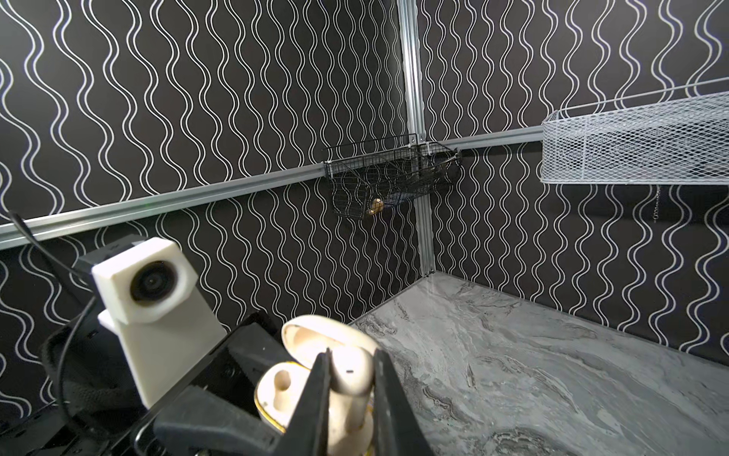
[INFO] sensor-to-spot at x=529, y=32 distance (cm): 55
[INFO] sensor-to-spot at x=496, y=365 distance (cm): 49
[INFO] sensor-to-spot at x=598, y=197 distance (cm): 53
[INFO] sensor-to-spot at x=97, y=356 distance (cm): 17
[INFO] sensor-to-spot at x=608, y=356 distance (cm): 47
